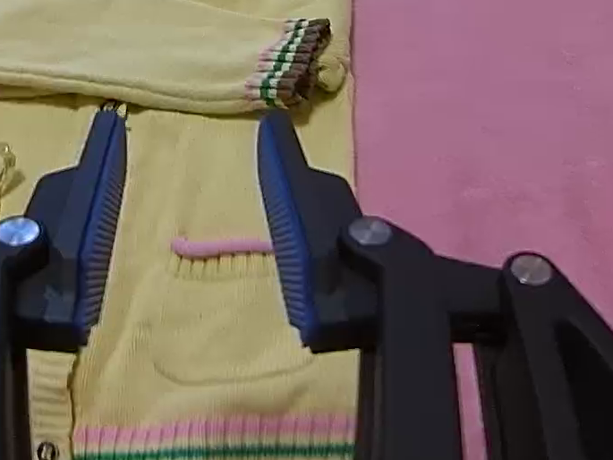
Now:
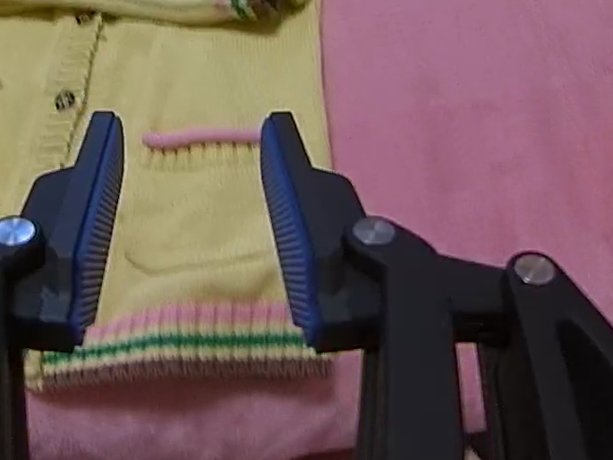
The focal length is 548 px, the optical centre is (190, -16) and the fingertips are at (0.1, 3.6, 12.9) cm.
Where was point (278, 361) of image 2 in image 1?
out of view
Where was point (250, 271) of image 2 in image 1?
[277, 387]
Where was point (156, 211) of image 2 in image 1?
[184, 322]
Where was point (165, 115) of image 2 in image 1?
[193, 219]
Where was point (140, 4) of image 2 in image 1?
[165, 94]
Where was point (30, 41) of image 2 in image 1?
[53, 130]
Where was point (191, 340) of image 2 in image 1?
[218, 451]
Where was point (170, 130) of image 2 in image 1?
[199, 237]
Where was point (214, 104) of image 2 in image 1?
[243, 208]
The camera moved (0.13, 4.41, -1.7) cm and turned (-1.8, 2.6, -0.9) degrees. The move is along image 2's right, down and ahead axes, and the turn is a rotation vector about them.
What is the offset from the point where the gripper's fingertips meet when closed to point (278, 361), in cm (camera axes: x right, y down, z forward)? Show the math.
Match in image 1: out of view, so can't triangulate
Depth by eye ≈ 18.0 cm
Right of the camera ≈ 3.5 cm
Down from the camera ≈ 15.1 cm
Offset = (right, down, depth) − fingertips = (3.5, 15.1, 18.0) − (0.1, 3.6, 12.9) = (3.4, 11.5, 5.1) cm
Between the fingers? no
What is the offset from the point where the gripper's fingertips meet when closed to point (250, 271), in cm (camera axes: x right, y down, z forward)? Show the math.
Match in image 1: (277, 387)
Lens distortion: too large to triangulate
Depth by eye ≈ 20.8 cm
Right of the camera ≈ 2.5 cm
Down from the camera ≈ 12.2 cm
Offset = (right, down, depth) − fingertips = (2.5, 12.2, 20.8) − (0.1, 3.6, 12.9) = (2.4, 8.6, 7.9) cm
Between the fingers? no
